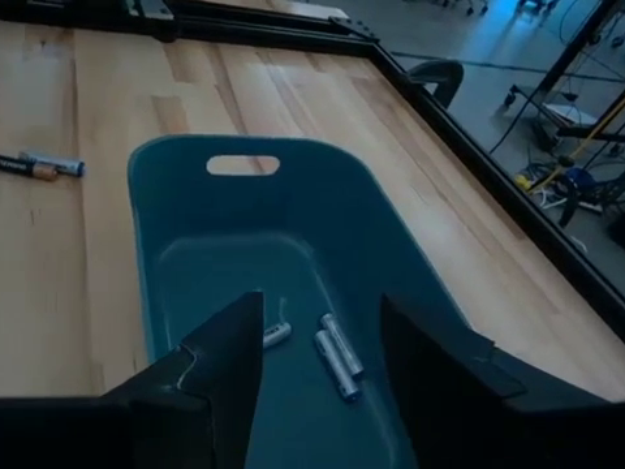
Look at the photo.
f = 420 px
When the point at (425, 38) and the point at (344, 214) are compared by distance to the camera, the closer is the point at (344, 214).
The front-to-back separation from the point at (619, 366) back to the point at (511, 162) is 208.9 cm.
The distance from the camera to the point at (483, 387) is 6.4 cm.
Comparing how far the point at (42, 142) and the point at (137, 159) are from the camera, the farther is the point at (42, 142).
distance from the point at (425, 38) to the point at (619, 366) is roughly 344.4 cm
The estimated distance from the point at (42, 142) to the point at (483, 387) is 35.1 cm.
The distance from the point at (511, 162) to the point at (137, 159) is 252.9 cm.
